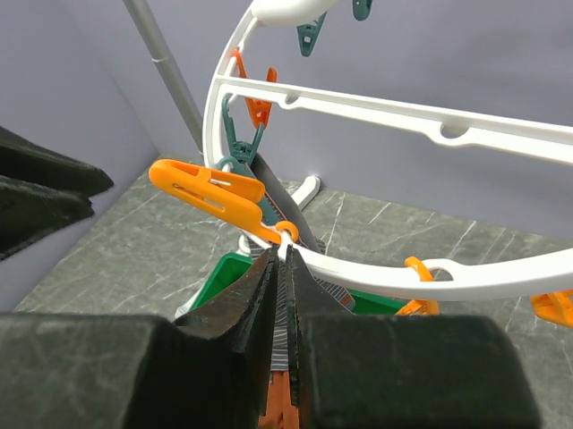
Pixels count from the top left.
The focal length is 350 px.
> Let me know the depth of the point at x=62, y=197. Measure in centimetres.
17.2 cm
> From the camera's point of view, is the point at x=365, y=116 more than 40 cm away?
no
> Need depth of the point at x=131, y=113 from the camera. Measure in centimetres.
87.8 cm
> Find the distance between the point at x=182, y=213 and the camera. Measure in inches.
30.9 in
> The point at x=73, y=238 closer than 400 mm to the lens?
no
